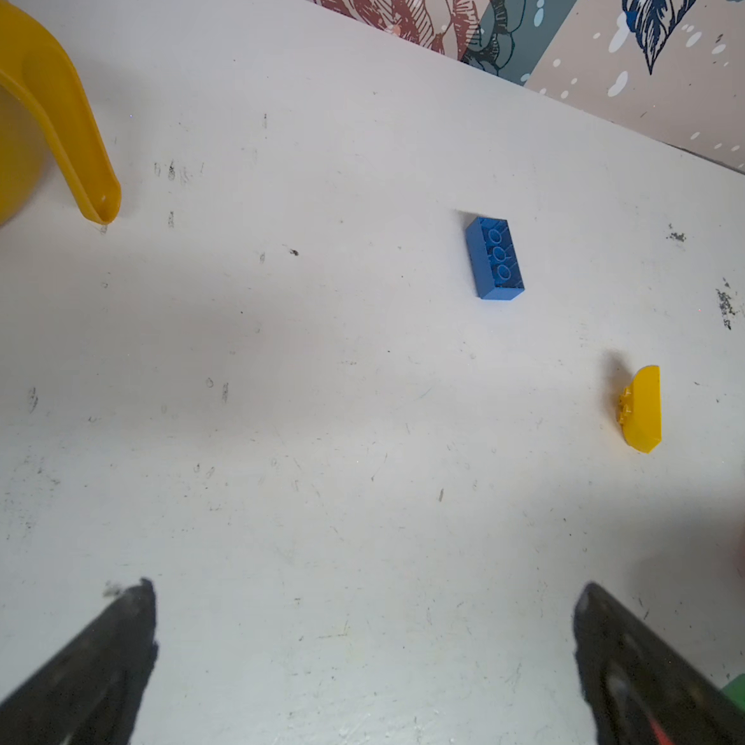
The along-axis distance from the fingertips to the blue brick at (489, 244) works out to 30 cm.
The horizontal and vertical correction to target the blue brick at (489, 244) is 11 cm right and 1 cm up.
